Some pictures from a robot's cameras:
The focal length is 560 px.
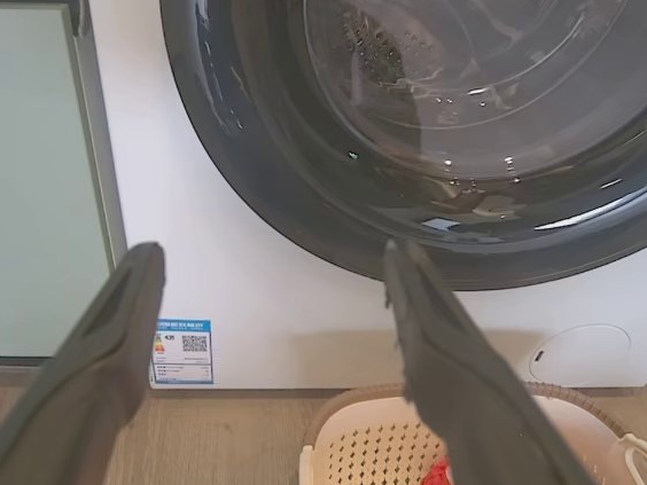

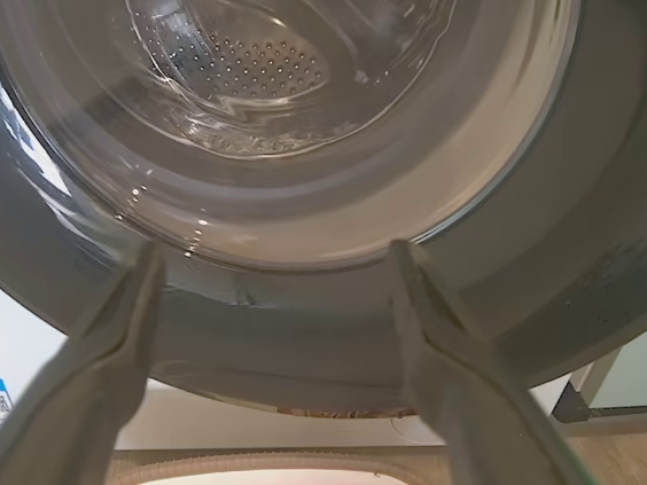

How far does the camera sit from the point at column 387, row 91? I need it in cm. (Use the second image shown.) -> It's 38 cm away.
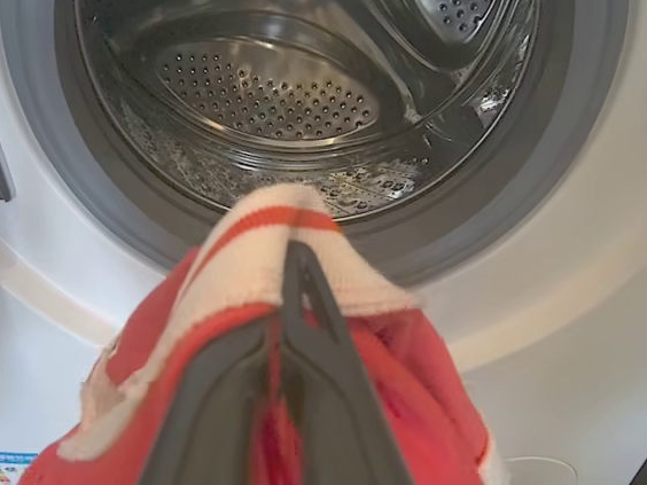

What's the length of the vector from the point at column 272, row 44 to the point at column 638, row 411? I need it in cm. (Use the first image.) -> Around 66 cm.
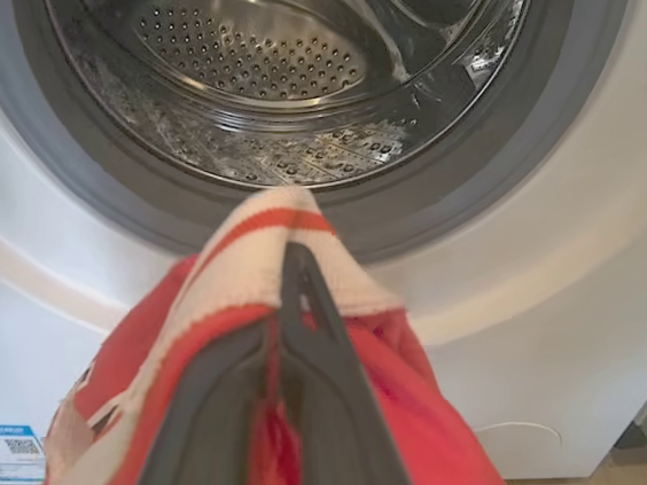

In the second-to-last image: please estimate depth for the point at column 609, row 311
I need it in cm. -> About 41 cm.
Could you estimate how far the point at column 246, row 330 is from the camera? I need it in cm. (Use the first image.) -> I'd say 63 cm.
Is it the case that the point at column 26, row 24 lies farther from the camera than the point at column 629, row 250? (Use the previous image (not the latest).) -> no
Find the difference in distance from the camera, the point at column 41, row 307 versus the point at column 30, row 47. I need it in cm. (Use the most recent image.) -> 11 cm more distance.
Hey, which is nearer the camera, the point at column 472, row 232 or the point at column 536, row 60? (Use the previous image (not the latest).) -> The point at column 536, row 60 is closer to the camera.
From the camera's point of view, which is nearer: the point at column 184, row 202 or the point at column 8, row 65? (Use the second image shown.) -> The point at column 8, row 65 is closest.
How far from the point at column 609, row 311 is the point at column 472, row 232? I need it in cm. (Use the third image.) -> I'd say 12 cm.
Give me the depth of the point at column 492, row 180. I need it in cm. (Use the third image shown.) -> Roughly 37 cm from the viewpoint.
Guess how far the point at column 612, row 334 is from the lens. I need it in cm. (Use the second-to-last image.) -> 42 cm from the camera.
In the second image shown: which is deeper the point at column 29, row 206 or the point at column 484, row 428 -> Probably the point at column 29, row 206.
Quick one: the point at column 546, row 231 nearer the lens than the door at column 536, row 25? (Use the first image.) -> no
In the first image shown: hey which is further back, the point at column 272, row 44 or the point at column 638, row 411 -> My answer is the point at column 638, row 411.
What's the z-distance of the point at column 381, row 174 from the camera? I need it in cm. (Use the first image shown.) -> About 49 cm.
